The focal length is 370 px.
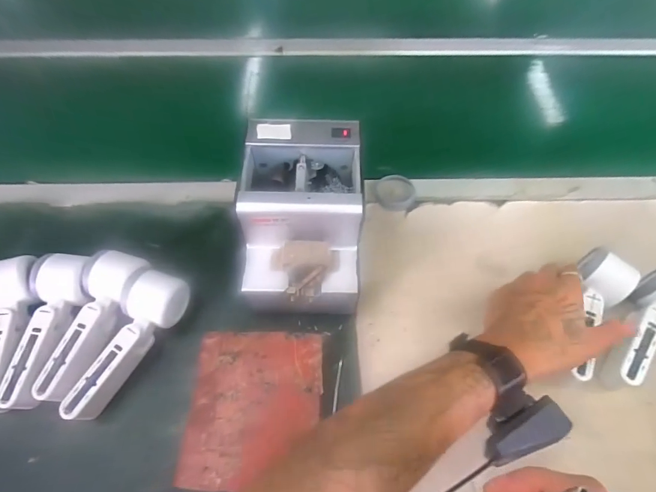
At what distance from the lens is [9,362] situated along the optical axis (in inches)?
14.70

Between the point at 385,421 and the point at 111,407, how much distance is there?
0.312m

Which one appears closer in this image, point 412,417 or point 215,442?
point 412,417

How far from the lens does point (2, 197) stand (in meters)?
0.459

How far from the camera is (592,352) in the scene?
347 mm

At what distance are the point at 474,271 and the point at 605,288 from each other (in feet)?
0.462

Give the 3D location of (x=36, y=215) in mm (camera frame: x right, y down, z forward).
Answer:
(-366, -38, 473)

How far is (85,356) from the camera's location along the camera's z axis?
0.395 m

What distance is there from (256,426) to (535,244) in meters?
0.403

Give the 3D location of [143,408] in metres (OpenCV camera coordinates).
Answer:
(-0.210, 0.185, 0.426)

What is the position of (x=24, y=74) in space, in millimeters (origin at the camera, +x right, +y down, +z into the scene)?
(-802, -454, 993)

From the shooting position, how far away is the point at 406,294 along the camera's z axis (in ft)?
1.540

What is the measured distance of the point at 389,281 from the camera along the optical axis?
475mm

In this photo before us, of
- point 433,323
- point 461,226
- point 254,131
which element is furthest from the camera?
point 461,226

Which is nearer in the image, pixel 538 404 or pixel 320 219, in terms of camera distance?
pixel 538 404

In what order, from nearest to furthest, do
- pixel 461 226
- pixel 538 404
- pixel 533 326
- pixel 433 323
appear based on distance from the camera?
pixel 538 404 < pixel 533 326 < pixel 433 323 < pixel 461 226

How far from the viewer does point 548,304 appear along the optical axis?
14.07 inches

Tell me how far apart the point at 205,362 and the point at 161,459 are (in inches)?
6.22

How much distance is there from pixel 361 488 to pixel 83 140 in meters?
1.344

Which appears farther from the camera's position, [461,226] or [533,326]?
[461,226]

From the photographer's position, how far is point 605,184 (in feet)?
1.758

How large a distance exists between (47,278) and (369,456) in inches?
14.93

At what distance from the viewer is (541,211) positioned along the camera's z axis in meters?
0.504
